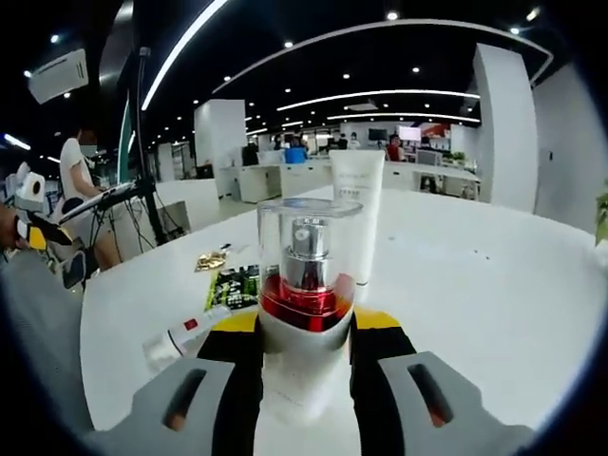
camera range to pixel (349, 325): 9cm
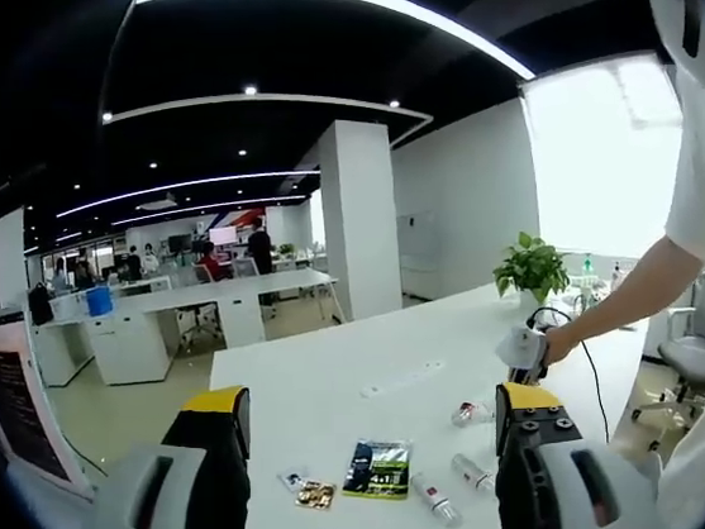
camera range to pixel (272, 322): 370cm
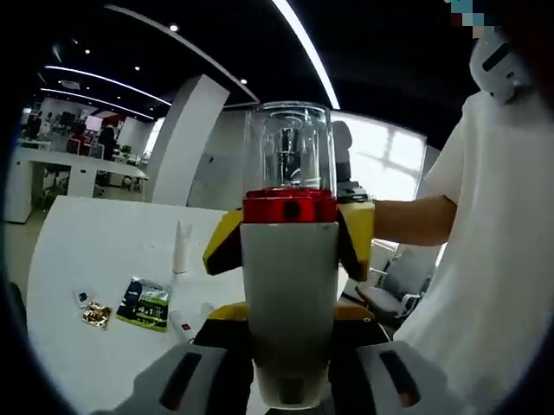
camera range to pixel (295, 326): 6cm
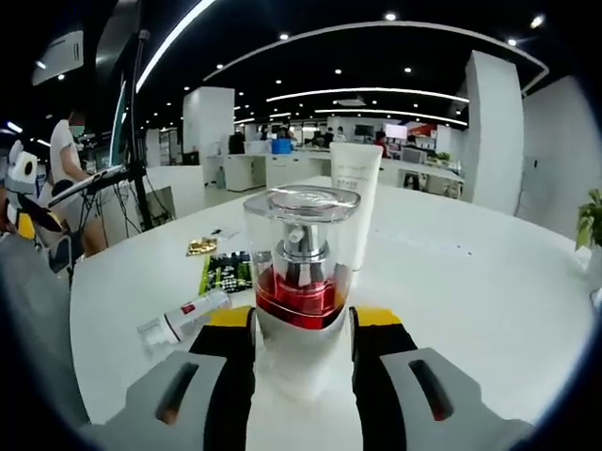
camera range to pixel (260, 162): 382cm
